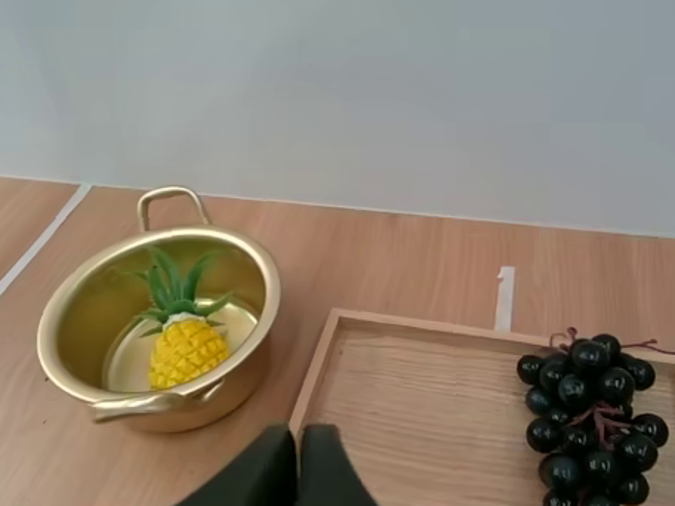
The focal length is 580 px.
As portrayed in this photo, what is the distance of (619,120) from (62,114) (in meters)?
0.508

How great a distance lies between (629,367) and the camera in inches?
13.61

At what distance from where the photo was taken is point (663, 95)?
16.28 inches

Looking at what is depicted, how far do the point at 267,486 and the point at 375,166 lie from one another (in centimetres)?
46.0

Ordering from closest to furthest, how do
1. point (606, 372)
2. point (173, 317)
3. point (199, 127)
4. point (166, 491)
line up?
1. point (606, 372)
2. point (166, 491)
3. point (173, 317)
4. point (199, 127)

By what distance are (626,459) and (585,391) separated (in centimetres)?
4.5

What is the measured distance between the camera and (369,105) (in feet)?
1.595

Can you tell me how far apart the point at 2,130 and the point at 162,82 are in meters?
0.219

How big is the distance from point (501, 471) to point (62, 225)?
48.7cm

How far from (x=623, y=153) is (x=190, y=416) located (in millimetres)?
385

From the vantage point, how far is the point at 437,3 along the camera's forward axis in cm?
41.3

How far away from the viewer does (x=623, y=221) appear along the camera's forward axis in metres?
0.495

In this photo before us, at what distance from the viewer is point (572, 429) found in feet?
1.062

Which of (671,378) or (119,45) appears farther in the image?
(119,45)

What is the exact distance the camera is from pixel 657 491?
0.325 meters

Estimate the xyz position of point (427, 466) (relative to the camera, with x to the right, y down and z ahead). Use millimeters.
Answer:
(57, 137, 355)

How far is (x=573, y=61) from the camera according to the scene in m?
0.415

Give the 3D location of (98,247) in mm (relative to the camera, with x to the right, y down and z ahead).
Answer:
(-230, -4, 567)

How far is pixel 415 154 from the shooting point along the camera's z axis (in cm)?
50.8

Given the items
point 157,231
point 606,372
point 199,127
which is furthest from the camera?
point 199,127

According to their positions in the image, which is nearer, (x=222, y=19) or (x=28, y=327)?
(x=222, y=19)

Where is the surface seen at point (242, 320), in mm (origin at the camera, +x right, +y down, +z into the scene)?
(-76, 55, 463)

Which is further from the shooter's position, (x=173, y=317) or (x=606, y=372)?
(x=173, y=317)
